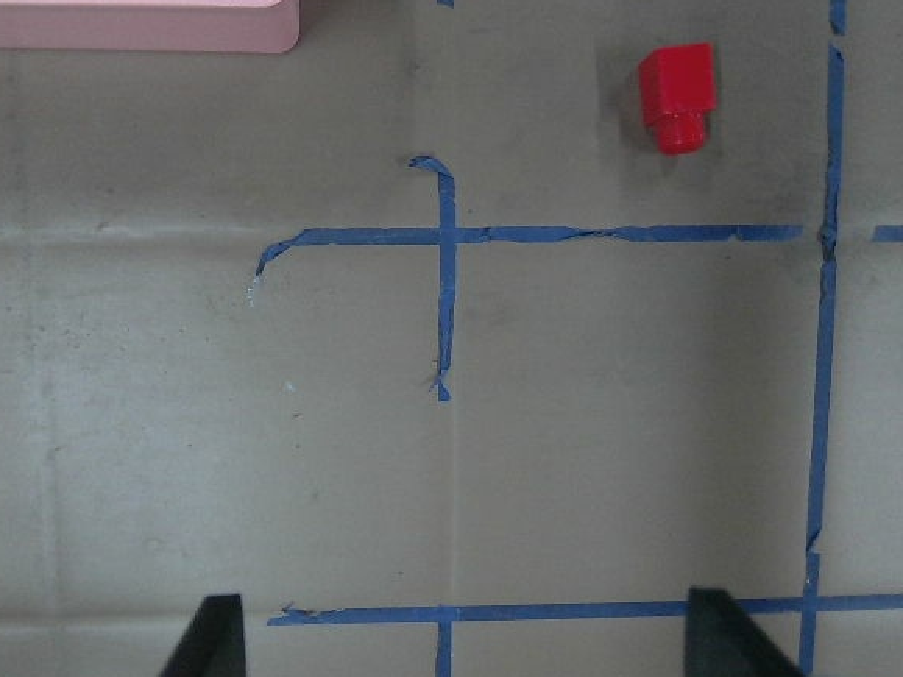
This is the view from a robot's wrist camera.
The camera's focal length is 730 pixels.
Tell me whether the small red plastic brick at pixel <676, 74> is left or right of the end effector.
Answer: Right
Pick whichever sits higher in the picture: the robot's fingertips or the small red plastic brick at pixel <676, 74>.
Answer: The small red plastic brick at pixel <676, 74>
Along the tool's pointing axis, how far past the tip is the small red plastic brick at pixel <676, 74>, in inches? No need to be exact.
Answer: 11 inches
